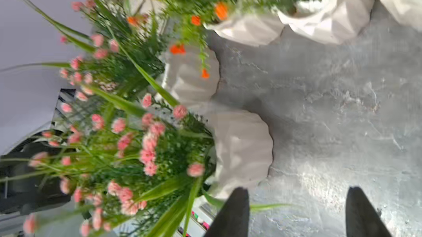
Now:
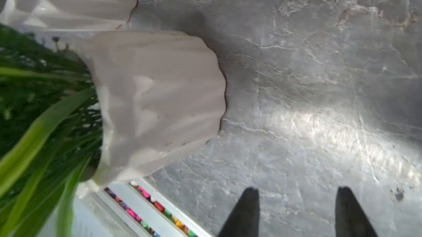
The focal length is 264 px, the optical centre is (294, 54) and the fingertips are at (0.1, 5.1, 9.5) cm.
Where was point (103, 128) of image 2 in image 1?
[217, 163]
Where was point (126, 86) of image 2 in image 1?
[227, 141]
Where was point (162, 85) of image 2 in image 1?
[243, 142]
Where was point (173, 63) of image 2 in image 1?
[247, 130]
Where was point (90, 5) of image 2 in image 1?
[194, 94]
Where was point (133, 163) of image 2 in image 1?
[226, 187]
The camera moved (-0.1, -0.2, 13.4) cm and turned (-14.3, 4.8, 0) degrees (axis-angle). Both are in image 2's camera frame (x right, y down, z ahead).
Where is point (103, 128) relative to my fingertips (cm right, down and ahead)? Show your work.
Same point in image 1: (217, 163)
Lens distortion: small
Corrected for the turn = (217, 163) rotated by (14.3, -4.8, 0) degrees = (198, 94)
Parallax in x = 198 - 103 = 95 px
Pixels from centre = 198 - 294 = -96 px
Depth = (focal length * move right - pixels from centre * move ahead) / parallax = (264 * (-0.1) - (-96) * 13.4) / 95 = (-26.4 - (-1286.4)) / 95 = 1260 / 95 = 13.3 cm
Right of the camera ~ -9.6 cm
Down from the camera ~ 3.5 cm
Offset = (right, down, depth) - fingertips = (-9.6, 3.5, 13.3) - (0.1, 5.1, 9.5) = (-9.7, -1.6, 3.8) cm
Would the fingertips close on that exact spot? no
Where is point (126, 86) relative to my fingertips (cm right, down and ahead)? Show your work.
Same point in image 1: (227, 141)
Lens distortion: small
Corrected for the turn = (227, 141) rotated by (14.3, -4.8, 0) degrees = (207, 73)
Parallax in x = 207 - 126 = 81 px
Pixels from centre = 207 - 294 = -87 px
Depth = (focal length * move right - pixels from centre * move ahead) / parallax = (264 * (-0.1) - (-87) * 13.4) / 81 = (-26.4 - (-1165.8)) / 81 = 1139.4 / 81 = 14.1 cm
Right of the camera = (x - centre x) * depth / focal length = (126 - 294) * 14.1 / 264 = -9.0 cm
Down from the camera = (y - centre y) * depth / focal length = (86 - 54) * 14.1 / 264 = 1.7 cm
Offset = (right, down, depth) - fingertips = (-9.0, 1.7, 14.1) - (0.1, 5.1, 9.5) = (-9.1, -3.4, 4.6) cm
Would the fingertips close on that exact spot? no
